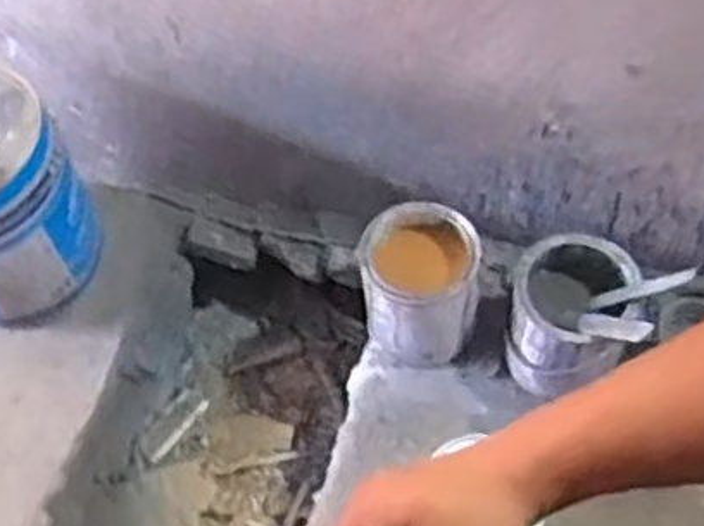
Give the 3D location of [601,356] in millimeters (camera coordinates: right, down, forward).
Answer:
(337, 126, 1422)

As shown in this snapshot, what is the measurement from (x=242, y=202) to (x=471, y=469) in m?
1.35

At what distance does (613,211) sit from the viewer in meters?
1.55

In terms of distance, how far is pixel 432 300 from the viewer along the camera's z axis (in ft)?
4.81

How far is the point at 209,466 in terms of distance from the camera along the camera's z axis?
1778mm

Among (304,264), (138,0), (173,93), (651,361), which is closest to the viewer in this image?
(651,361)

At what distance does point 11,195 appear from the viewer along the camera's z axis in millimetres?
1472

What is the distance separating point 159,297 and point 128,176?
245 millimetres

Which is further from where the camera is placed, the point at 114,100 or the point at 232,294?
the point at 232,294

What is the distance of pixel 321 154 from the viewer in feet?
5.48

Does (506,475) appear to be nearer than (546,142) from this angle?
Yes

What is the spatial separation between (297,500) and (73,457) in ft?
1.26

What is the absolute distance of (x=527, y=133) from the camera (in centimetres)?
145.5

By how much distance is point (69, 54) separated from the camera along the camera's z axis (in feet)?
5.16

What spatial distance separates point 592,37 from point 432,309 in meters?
0.43

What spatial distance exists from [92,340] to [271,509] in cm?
41.2

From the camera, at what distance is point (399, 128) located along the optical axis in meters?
1.51

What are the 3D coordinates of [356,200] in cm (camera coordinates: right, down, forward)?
(0.7, -10.5, 177.7)

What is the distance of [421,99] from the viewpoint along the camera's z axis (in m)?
1.44

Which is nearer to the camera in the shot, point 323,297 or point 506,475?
point 506,475

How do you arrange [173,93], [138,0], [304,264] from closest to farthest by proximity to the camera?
[138,0] < [173,93] < [304,264]

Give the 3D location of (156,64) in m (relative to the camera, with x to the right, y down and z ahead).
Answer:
(-0.287, -0.291, 1.534)

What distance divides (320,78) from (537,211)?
0.40 metres
